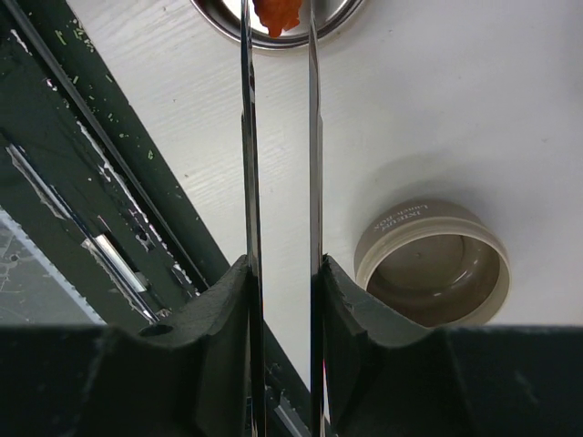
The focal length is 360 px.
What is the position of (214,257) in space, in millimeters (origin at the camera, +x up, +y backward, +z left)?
(-35, -337, 73)

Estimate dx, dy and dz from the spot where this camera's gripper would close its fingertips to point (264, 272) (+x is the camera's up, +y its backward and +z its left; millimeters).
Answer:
(-33, -184, 23)

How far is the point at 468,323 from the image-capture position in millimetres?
288

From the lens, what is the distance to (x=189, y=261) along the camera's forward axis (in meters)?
0.34

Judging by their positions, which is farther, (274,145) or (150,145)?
(150,145)

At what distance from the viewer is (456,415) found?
0.03m

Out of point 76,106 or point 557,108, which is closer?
point 557,108

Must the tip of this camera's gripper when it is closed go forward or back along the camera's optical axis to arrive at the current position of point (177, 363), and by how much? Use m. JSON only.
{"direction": "back", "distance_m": 0.104}

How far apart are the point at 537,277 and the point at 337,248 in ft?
0.60

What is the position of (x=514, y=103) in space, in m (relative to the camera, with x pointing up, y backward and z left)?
(0.082, -0.248, -0.157)

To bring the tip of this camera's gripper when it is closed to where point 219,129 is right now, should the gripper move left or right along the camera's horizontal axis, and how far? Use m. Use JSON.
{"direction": "left", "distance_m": 0.053}

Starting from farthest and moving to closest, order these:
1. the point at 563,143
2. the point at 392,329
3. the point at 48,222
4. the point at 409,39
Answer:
the point at 48,222 > the point at 563,143 > the point at 409,39 > the point at 392,329

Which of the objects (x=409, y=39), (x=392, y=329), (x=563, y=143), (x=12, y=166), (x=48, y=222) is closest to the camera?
(x=392, y=329)

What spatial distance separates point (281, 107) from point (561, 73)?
0.19 m

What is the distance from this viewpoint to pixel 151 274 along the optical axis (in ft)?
1.11

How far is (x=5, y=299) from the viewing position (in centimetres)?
36.2

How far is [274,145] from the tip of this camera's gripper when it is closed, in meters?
0.14

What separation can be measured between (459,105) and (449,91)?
0.042 feet

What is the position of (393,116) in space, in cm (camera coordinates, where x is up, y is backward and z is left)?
(7.5, -25.8, -7.5)

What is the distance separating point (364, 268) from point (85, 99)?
25.6 cm

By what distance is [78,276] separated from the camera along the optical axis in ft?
1.12

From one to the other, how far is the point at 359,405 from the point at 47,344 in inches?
2.08

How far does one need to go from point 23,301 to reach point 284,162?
0.31 m

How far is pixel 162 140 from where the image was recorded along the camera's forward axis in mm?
276

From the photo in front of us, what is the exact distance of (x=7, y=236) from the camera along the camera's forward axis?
323mm

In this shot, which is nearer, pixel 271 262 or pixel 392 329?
pixel 392 329

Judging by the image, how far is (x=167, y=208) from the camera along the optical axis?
0.33m
